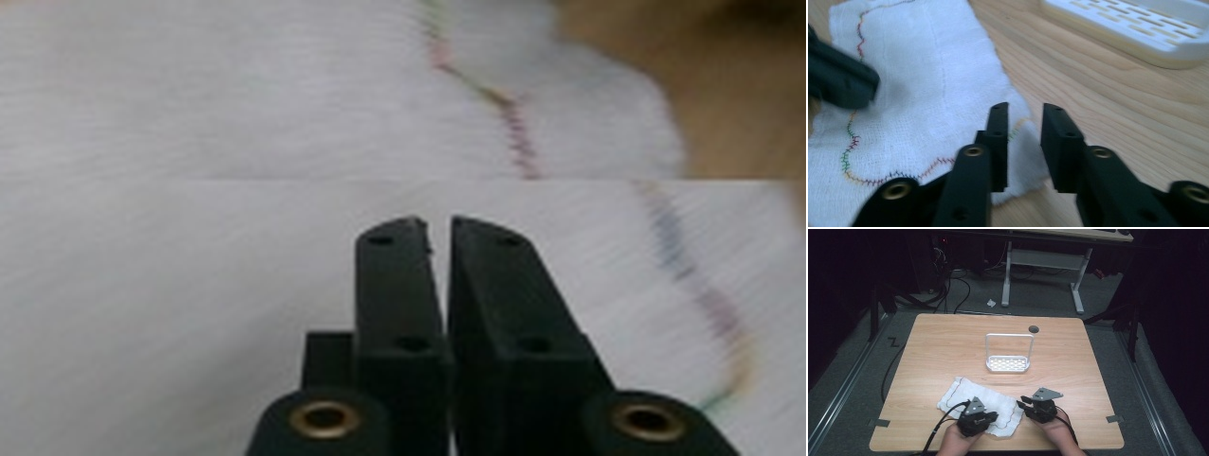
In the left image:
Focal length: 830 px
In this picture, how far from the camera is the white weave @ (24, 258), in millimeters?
135 mm
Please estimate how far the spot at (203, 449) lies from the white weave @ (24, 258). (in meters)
0.044 m
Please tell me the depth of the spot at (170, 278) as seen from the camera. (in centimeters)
13.8 cm
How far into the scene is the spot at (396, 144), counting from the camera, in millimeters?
172 mm
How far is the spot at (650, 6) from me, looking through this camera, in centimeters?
22.1 cm
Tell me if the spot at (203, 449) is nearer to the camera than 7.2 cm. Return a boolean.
false
